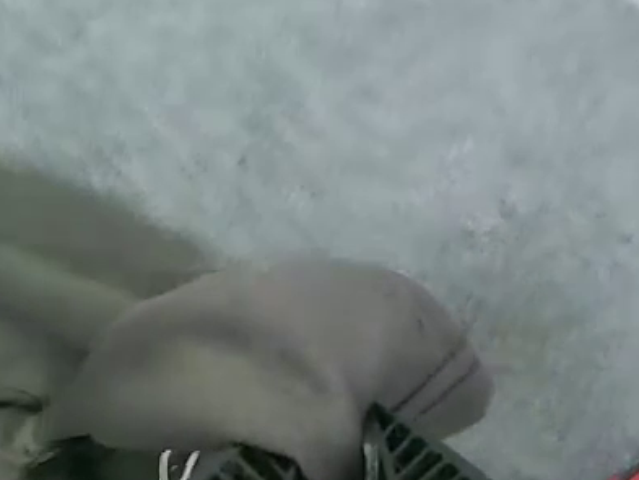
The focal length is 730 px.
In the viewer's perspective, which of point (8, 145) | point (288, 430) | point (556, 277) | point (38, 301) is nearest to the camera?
point (288, 430)

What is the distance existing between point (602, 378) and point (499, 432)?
0.068 metres

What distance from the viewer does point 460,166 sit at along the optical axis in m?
0.382

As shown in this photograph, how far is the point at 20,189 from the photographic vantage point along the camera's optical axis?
10.94 inches

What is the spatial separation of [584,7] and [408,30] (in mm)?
115

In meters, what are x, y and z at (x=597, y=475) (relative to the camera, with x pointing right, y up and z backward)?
(0.142, -0.120, -0.356)

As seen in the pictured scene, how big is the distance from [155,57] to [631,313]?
276mm

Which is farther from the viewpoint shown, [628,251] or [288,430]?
[628,251]

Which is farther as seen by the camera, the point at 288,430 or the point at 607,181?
the point at 607,181

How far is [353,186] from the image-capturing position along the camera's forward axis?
36.6 cm

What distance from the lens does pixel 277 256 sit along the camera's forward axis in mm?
348

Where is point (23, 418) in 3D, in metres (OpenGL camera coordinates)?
(-0.100, -0.061, -0.258)

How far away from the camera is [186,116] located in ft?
1.164

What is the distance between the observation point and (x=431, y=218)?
371 millimetres

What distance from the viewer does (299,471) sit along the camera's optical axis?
11.6cm

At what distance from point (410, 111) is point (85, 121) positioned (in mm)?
156

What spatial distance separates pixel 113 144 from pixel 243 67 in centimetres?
7.2

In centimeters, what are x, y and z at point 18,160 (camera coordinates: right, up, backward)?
(-12.7, 3.3, -33.2)

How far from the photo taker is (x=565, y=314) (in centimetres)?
37.5

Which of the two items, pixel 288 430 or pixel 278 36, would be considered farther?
pixel 278 36

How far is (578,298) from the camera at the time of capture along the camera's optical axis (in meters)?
0.379

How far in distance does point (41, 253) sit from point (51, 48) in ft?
0.400

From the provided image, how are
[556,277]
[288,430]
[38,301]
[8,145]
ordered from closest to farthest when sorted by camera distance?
[288,430], [38,301], [8,145], [556,277]
